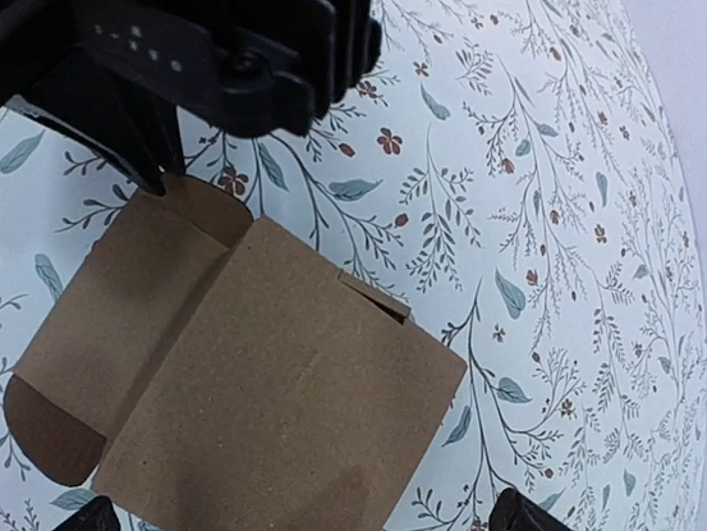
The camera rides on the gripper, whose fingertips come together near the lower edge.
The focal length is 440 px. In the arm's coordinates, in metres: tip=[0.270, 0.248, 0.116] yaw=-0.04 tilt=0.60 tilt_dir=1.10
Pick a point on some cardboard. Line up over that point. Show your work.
Cardboard: at (253, 398)
Going straight down, the gripper lands at: (265, 473)
Error right in the image ≈ -0.003 m
Error up in the image ≈ 0.026 m
Image right, in the arm's axes = (cos(yaw), sin(yaw)) = (cos(-0.04), sin(-0.04)) = (0.999, -0.040)
Image up, in the arm's axes = (-sin(yaw), cos(yaw)) = (0.040, 0.999)
Move = error right * image right + error up * image up = -0.003 * (0.999, -0.040) + 0.026 * (0.040, 0.999) = (-0.002, 0.026) m
New position = tip + move = (0.270, 0.248) + (-0.002, 0.026) = (0.268, 0.274) m
Length of the move = sqrt((-0.002)^2 + 0.026^2) = 0.026 m
Lined up already (within 0.02 m)? 0.026 >= 0.02, so no
